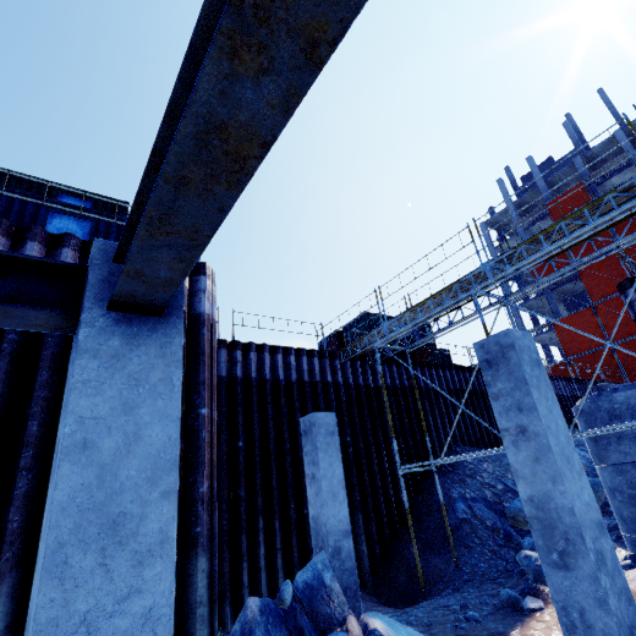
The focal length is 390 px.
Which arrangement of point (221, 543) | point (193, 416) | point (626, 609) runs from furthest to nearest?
point (221, 543) > point (193, 416) > point (626, 609)

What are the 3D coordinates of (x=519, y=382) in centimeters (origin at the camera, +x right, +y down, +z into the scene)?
(267, 84, 515)

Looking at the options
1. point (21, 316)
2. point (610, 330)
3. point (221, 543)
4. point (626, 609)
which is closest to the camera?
point (21, 316)

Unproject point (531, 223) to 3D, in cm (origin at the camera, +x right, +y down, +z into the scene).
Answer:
(2669, -1188, 4776)

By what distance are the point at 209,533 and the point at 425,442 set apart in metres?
11.1

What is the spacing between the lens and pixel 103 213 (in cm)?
1049

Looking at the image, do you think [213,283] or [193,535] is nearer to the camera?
[193,535]

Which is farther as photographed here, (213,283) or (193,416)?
(213,283)

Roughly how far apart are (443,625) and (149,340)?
910 cm

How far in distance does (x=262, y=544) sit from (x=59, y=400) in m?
7.08

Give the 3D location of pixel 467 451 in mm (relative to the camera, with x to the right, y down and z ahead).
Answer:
(6369, 5647, 16629)

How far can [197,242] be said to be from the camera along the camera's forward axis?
1987mm

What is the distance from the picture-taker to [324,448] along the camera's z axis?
8.82 meters

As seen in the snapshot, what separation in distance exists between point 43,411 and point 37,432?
310mm

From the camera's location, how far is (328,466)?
8.69 metres

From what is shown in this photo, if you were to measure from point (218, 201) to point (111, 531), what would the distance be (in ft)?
5.80

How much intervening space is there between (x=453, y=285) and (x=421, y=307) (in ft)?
5.11

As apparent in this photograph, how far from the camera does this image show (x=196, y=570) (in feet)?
20.6

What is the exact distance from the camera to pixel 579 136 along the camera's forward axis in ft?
157

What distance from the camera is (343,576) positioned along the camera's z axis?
7.88 meters

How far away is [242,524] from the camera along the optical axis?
424 inches

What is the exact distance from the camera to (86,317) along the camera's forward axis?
2432 millimetres

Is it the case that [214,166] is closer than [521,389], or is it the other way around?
[214,166]
